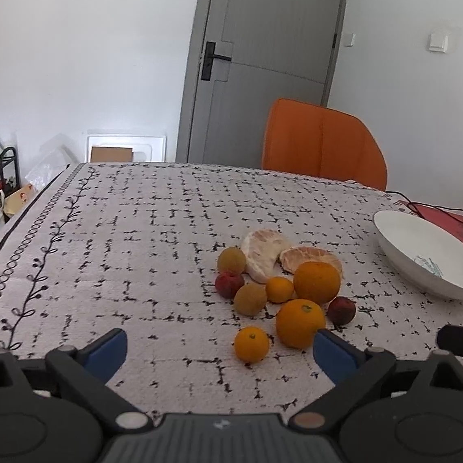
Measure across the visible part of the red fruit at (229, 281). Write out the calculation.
Physical size ≈ 2.4 cm
Edge pixels: (219, 294), (237, 273)
Size in the image = sqrt((237 - 219)^2 + (294 - 273)^2) = 28 px
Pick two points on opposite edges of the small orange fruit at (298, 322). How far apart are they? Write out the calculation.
Physical size ≈ 3.8 cm
Edge pixels: (283, 343), (314, 302)
Size in the image = sqrt((314 - 283)^2 + (343 - 302)^2) = 51 px
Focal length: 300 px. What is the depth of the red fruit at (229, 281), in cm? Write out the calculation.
Distance from the camera = focal length * physical size / size in the image = 300 * 2.4 / 28 = 25.7 cm
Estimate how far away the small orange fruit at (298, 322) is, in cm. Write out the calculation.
Distance from the camera = focal length * physical size / size in the image = 300 * 3.8 / 51 = 22.4 cm
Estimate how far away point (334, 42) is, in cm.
143.2
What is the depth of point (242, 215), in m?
0.387
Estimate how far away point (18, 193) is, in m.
1.413
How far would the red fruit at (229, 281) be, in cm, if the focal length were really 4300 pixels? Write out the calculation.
Distance from the camera = focal length * physical size / size in the image = 4300 * 2.4 / 28 = 368.6 cm
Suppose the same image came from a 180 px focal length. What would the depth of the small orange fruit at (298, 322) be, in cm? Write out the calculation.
Distance from the camera = focal length * physical size / size in the image = 180 * 3.8 / 51 = 13.4 cm
